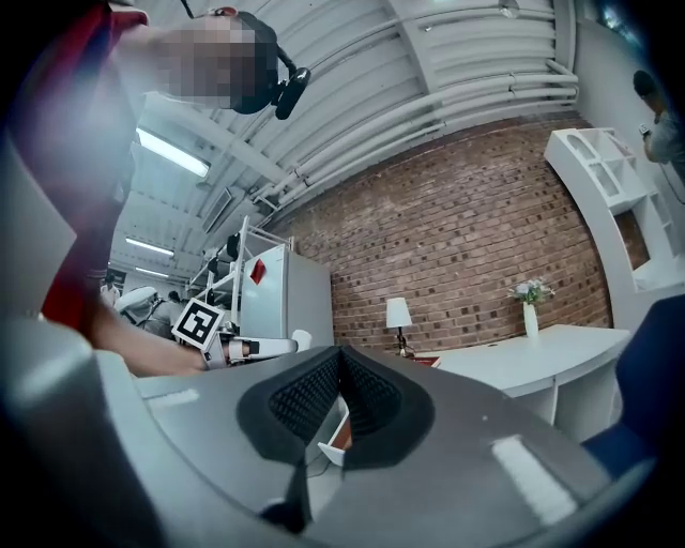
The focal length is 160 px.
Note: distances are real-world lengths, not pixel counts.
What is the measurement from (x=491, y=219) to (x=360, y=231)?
1.07m

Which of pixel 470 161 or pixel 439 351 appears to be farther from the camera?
pixel 470 161

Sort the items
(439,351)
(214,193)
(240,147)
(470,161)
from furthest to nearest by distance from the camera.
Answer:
(214,193) > (240,147) > (470,161) > (439,351)

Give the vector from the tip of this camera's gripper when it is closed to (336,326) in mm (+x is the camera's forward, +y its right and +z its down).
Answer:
(1274, -57, 443)

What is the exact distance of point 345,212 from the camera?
1.63 metres

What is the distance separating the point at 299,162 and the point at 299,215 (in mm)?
700

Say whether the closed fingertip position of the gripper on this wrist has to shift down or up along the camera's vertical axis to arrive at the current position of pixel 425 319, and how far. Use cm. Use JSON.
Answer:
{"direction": "down", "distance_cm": 28.0}

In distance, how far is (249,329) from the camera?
3.359 feet

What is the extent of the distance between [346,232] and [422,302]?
0.94m

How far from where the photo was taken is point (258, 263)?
3.537ft

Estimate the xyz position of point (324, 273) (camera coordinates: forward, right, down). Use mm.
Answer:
(1385, -164, 23)

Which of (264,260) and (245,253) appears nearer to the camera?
(264,260)

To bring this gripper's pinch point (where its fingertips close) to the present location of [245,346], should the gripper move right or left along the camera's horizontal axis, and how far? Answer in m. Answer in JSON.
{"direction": "left", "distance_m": 0.143}

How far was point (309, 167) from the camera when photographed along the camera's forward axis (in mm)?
1504

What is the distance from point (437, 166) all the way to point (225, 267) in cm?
273.7

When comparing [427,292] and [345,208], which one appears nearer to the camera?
[427,292]

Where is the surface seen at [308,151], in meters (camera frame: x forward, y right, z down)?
(1.695, -0.429, -1.461)

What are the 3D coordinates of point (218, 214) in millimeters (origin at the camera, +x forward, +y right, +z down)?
(2098, -1963, -884)

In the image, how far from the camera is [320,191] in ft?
6.38

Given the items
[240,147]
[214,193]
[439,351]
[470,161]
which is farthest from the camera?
[214,193]

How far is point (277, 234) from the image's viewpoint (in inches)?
89.28

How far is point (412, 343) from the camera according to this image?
1024 mm

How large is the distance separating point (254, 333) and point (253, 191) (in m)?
2.15

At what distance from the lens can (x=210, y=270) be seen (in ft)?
5.33

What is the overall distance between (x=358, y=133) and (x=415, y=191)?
0.74 m

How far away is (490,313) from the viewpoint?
792mm

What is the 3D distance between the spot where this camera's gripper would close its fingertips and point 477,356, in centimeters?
92.2
